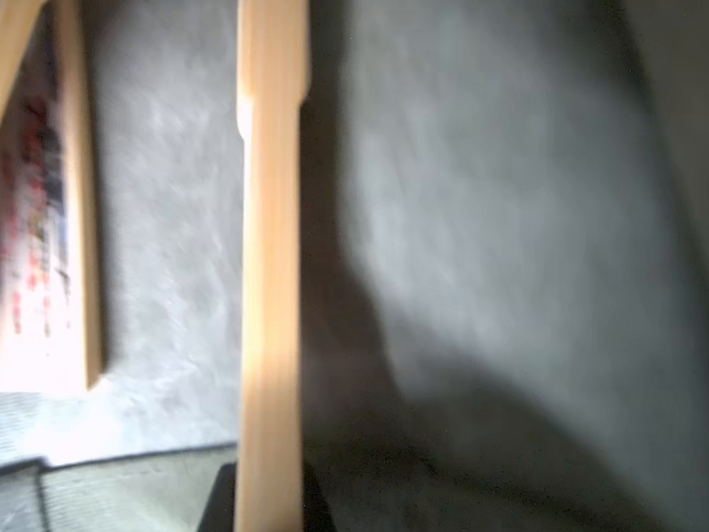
The scene depth at the point at (549, 217) is 10.3 centimeters.
The Euclidean distance from the point at (11, 482) to the point at (549, 217) measures 14.5 centimeters.
Measured point to point, the point at (174, 481) and the point at (42, 498) are 3.7 centimeters apart.
